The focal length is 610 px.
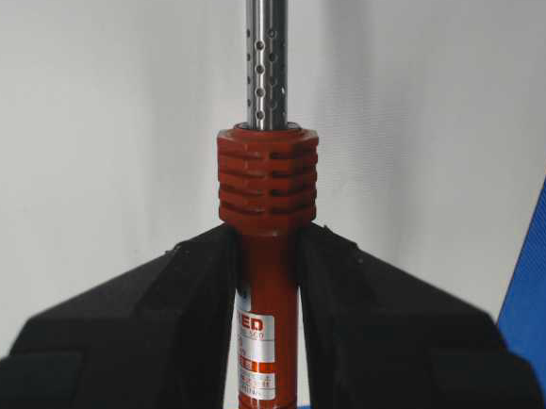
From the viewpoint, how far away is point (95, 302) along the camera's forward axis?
0.291ft

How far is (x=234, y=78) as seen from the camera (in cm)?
19.6

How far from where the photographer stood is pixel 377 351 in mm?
77

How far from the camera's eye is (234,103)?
0.200 meters

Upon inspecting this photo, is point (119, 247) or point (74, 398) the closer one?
point (74, 398)

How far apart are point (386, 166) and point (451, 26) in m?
0.053

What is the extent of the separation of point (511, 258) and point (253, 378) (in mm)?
148

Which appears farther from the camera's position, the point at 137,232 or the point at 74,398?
the point at 137,232

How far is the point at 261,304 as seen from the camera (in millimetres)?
153

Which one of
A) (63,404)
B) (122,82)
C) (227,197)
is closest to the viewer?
(63,404)

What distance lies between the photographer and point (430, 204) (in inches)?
9.31

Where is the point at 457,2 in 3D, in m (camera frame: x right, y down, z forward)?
(0.058, -0.064, 0.194)

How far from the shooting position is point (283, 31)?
0.470 ft

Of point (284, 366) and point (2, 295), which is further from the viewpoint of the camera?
point (2, 295)

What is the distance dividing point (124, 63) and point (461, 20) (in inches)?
4.22

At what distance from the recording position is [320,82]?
7.91 inches

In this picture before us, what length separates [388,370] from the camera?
7.5 centimetres

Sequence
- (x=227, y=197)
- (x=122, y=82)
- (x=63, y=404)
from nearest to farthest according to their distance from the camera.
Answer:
(x=63, y=404) < (x=227, y=197) < (x=122, y=82)

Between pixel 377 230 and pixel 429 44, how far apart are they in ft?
0.242

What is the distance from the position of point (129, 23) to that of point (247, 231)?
7.7 cm

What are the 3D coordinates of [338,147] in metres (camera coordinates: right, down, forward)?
(0.023, -0.020, 0.216)

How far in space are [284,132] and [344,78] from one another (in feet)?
0.211

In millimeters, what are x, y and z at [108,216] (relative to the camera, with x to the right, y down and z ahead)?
(-58, 4, 215)
